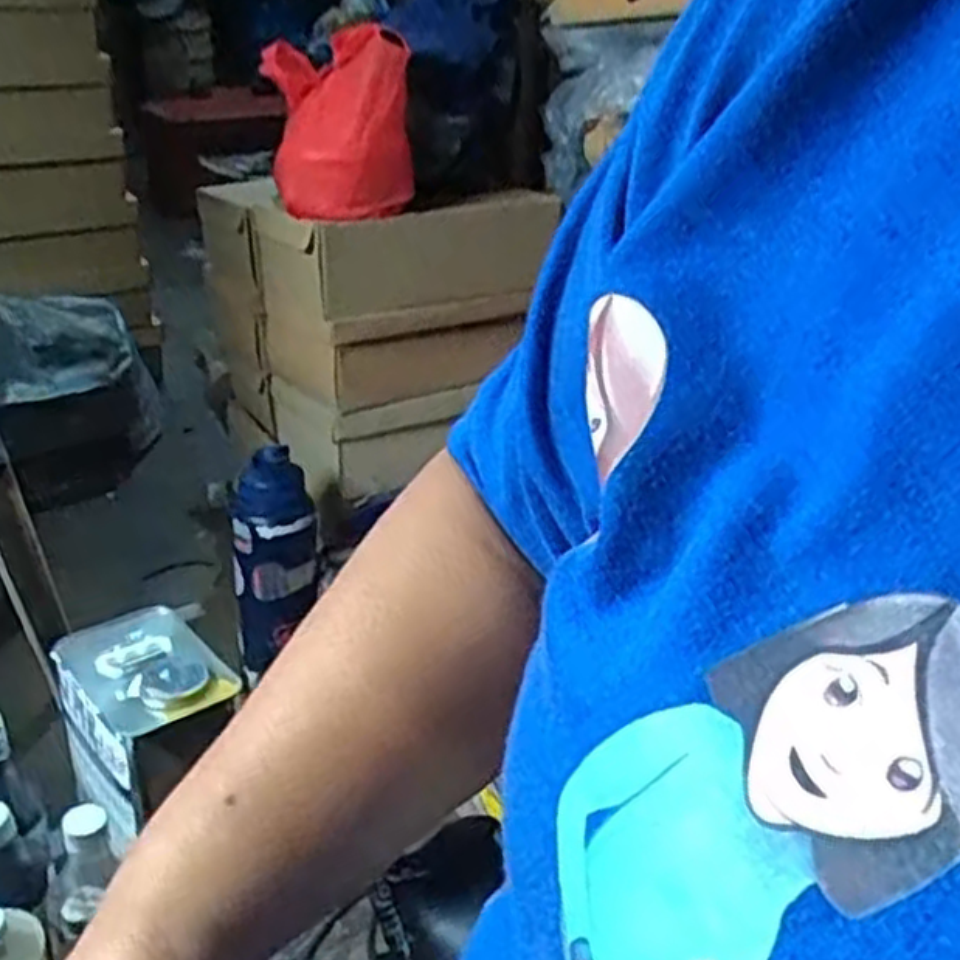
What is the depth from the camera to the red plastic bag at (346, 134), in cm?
110.3
